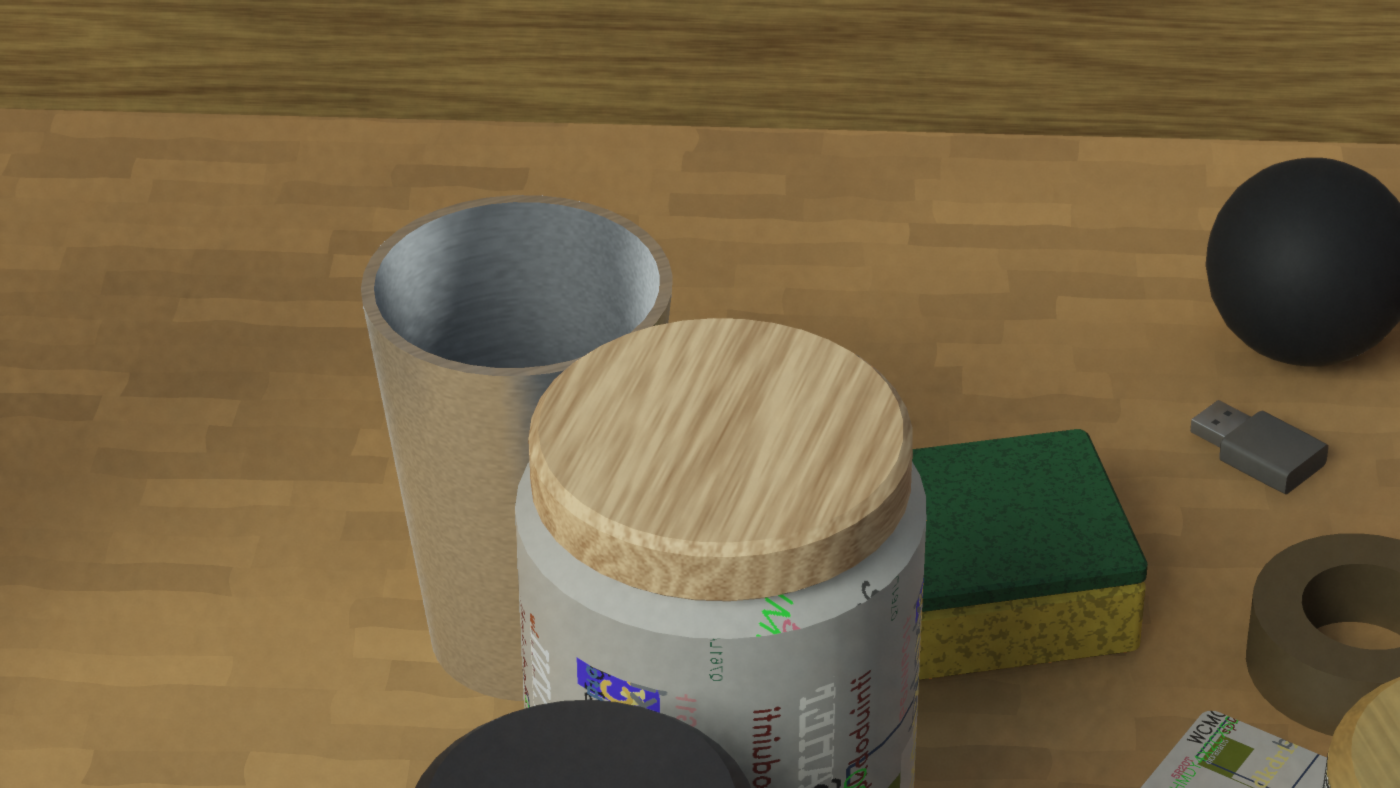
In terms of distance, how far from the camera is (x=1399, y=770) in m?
0.66

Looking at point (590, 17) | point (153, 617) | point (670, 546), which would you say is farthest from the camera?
point (590, 17)

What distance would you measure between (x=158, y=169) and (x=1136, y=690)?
353 millimetres

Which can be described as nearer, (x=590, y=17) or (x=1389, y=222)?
(x=1389, y=222)

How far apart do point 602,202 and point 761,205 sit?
4.7 cm

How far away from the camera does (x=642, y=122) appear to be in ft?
4.25

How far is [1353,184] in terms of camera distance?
36.71 inches

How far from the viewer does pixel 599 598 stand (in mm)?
692

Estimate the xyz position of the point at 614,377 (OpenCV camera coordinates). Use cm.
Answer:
(-1.8, -0.3, 71.9)

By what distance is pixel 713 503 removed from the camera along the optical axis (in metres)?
0.69

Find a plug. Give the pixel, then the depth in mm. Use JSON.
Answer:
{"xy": [1261, 445], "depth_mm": 921}

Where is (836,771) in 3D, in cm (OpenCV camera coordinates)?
(2.8, 7.7, 71.6)

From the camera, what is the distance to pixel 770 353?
726 millimetres

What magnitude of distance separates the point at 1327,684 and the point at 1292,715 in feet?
0.05

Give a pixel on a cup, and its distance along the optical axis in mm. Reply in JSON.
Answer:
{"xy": [478, 418], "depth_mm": 790}

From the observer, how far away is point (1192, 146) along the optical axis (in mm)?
1048

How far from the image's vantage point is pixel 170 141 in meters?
1.05

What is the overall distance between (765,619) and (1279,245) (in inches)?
11.42
